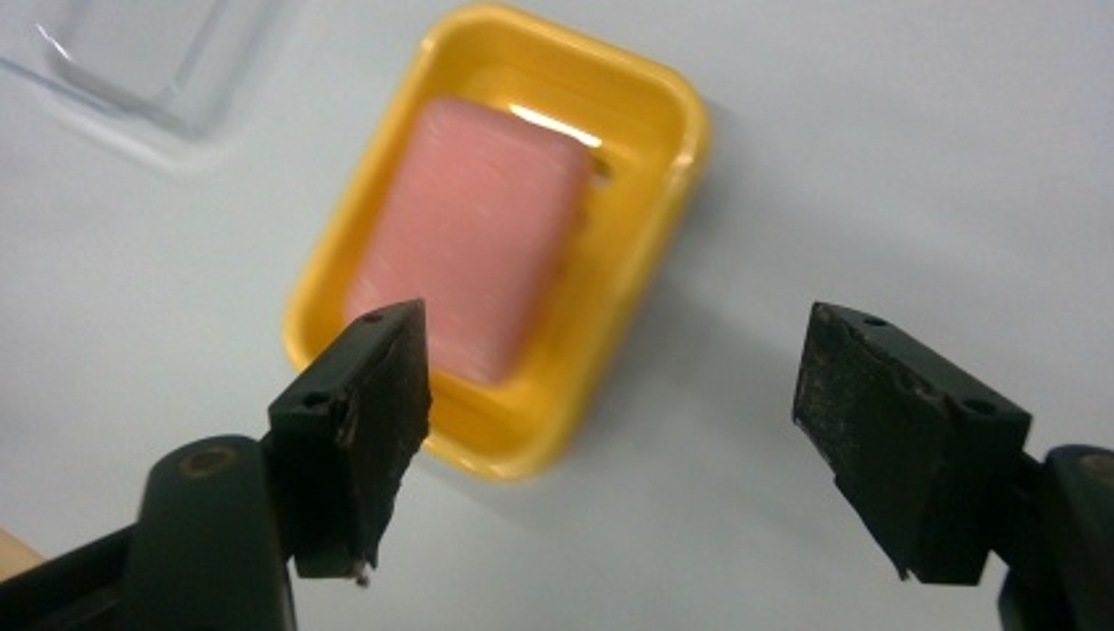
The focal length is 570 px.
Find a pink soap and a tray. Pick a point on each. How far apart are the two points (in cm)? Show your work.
Pink soap: at (474, 237), depth ≈ 16.0 cm
Tray: at (642, 264), depth ≈ 15.9 cm
Difference across the image ≈ 4.7 cm
Depth difference = 16.0 - 15.9 = 0.1 cm
Straight-line distance = √(difference across the image² + depth difference²) = √(4.7² + 0.1²) = 4.7 cm
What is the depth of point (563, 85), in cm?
18.2
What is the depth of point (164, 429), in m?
0.211
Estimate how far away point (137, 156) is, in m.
0.224
